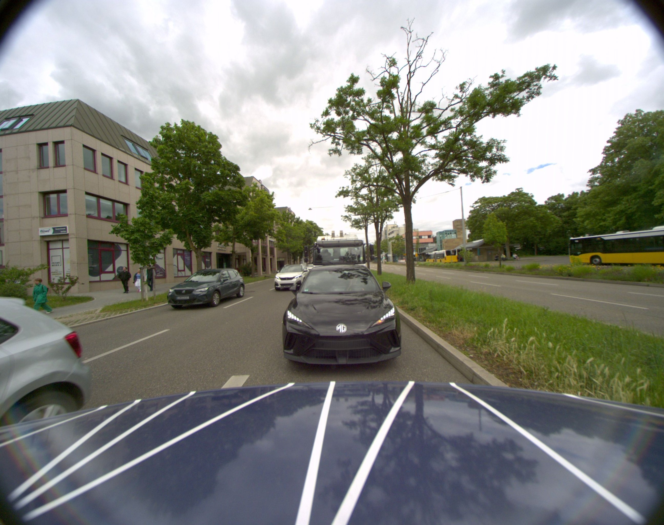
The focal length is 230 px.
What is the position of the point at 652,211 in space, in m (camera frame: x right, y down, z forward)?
(30.13, -5.05, 22.03)

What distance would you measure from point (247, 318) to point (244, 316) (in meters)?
0.29

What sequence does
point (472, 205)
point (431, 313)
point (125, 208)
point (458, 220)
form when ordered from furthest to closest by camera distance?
point (458, 220) → point (472, 205) → point (125, 208) → point (431, 313)

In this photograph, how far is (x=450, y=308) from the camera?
20.9 ft

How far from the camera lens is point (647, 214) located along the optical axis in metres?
22.1

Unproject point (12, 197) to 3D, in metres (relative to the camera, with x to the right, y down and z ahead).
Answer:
(-21.77, -4.57, 15.81)

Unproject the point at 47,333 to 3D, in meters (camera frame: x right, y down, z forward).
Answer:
(-2.56, 0.61, 2.09)

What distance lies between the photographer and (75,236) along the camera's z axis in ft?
50.4

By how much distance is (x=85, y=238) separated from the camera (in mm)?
15784

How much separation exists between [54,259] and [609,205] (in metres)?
49.9

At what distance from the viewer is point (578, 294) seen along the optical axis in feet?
32.1

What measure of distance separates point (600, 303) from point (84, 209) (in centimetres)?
2747

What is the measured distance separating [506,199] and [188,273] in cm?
4935

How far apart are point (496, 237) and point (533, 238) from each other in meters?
49.9

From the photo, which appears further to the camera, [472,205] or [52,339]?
[472,205]

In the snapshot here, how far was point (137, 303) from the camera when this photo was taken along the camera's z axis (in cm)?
1095

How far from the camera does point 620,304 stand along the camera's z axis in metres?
7.73

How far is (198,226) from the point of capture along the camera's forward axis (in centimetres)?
1544

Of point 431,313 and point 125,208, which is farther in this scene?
point 125,208

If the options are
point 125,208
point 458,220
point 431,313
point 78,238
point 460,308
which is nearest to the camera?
point 431,313

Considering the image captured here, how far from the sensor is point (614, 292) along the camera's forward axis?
33.4ft

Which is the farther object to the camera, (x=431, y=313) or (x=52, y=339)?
(x=431, y=313)

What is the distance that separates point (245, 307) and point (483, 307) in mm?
8510
